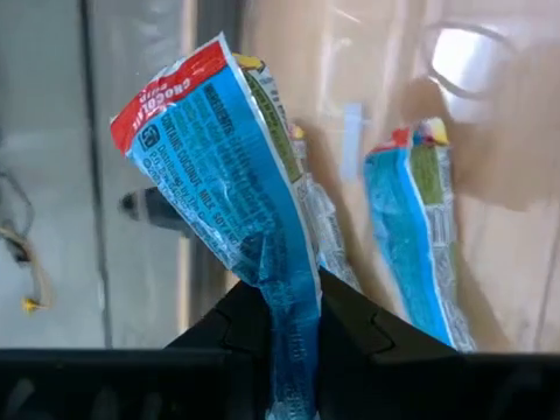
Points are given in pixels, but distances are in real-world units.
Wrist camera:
[request] Tell me the distance between the spot at pixel (13, 335) and the spot at pixel (231, 329). Round it.
[reply] 3.41 metres.
[request] Tell me the distance between the spot at pixel (242, 338) and the spot at pixel (361, 230). Round it.
[reply] 0.16 metres.
[request] Tell me the distance between the spot at pixel (224, 61) and the spot at pixel (529, 254). Round it.
[reply] 0.17 metres.
[request] Please determine whether the spot at pixel (224, 61) is closer to the camera than the spot at pixel (361, 230).
[reply] Yes.
